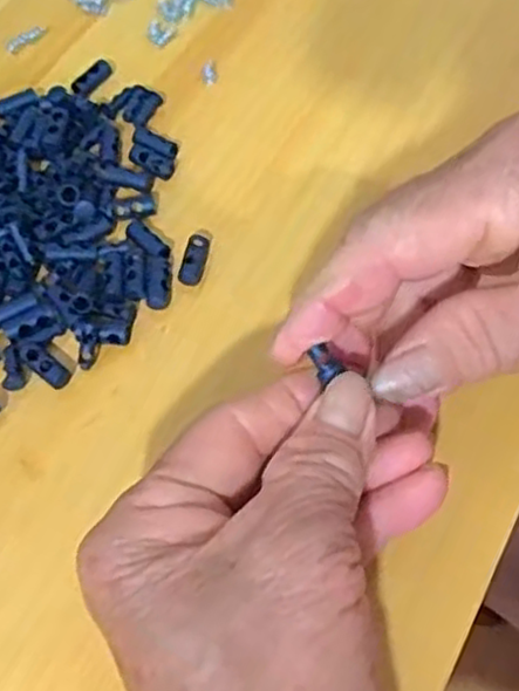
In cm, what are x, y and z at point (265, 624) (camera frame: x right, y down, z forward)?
(0.1, 5.8, 16.4)

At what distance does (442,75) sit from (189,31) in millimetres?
115

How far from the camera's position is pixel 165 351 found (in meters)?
0.282

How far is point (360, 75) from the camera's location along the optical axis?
1.102 ft

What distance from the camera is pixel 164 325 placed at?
28.9 cm

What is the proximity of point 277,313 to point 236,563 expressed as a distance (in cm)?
12.2

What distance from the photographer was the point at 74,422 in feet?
0.891

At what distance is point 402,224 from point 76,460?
0.131 meters

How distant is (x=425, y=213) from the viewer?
199 mm

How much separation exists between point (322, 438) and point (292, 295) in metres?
0.093

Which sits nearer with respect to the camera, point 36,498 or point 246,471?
point 246,471

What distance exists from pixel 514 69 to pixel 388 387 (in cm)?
19.3

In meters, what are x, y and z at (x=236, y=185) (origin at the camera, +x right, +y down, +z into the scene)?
(-0.009, -0.062, 0.316)

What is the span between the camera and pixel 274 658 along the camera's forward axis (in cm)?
16.0

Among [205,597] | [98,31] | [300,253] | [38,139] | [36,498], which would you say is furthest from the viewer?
[98,31]

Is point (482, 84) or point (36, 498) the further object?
point (482, 84)

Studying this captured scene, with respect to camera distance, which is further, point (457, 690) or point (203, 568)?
point (457, 690)

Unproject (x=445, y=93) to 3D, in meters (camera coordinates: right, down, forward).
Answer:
(0.076, -0.103, 0.331)

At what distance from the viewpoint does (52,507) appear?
25.4cm

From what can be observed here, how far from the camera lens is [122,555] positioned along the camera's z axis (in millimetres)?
182

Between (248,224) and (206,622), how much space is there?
0.172 metres

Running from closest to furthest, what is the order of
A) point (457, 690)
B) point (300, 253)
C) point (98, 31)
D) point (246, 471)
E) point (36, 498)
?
point (246, 471), point (36, 498), point (300, 253), point (98, 31), point (457, 690)

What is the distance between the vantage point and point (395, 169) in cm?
31.6
